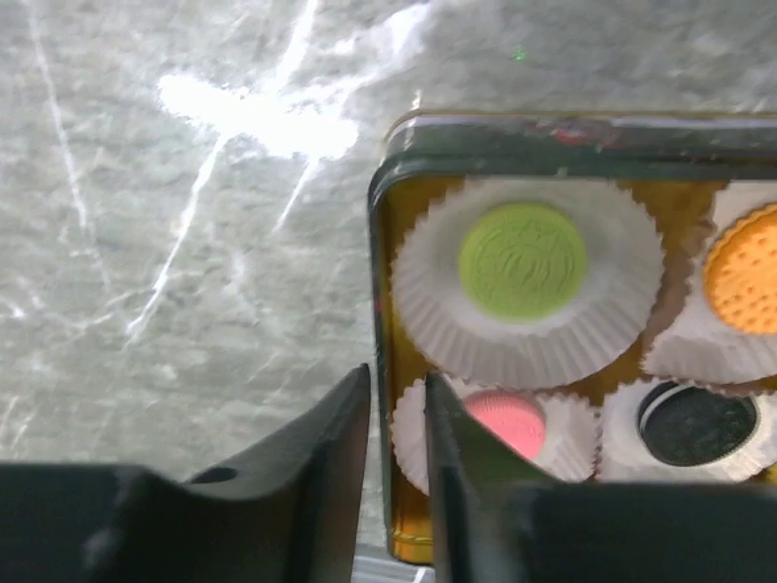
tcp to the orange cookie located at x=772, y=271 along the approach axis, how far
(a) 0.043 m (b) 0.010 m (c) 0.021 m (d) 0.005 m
(a)
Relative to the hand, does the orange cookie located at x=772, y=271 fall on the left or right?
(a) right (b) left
(a)
